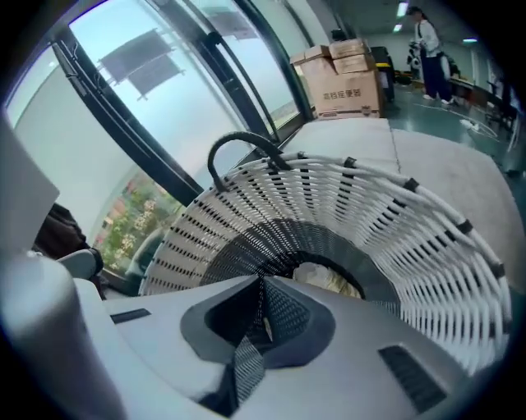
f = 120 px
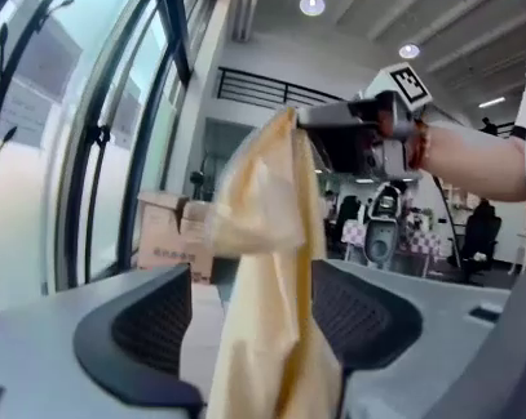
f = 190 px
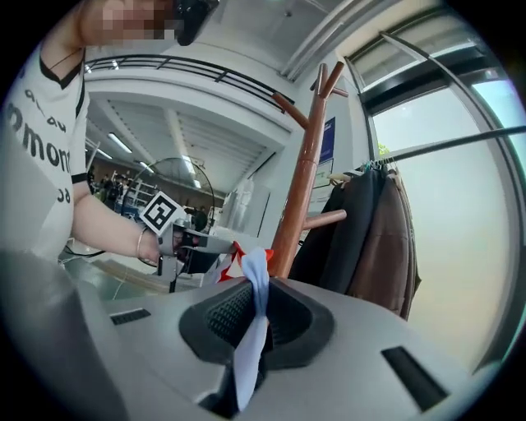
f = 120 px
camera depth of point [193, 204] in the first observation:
215 mm.
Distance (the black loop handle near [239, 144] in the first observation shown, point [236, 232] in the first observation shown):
920 mm.
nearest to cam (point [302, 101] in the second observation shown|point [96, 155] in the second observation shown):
Point [96, 155] in the second observation shown.
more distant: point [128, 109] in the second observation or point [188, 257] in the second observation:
Point [188, 257] in the second observation.
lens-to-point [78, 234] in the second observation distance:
890 mm.
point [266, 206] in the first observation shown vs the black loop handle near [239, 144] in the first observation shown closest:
Point [266, 206] in the first observation shown.
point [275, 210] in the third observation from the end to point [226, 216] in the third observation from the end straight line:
103 mm.
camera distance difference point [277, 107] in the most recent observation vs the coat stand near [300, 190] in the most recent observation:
1712 mm.
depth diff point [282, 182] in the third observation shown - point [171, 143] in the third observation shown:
-1176 mm.
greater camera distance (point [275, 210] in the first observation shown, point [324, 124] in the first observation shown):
Point [324, 124] in the first observation shown.
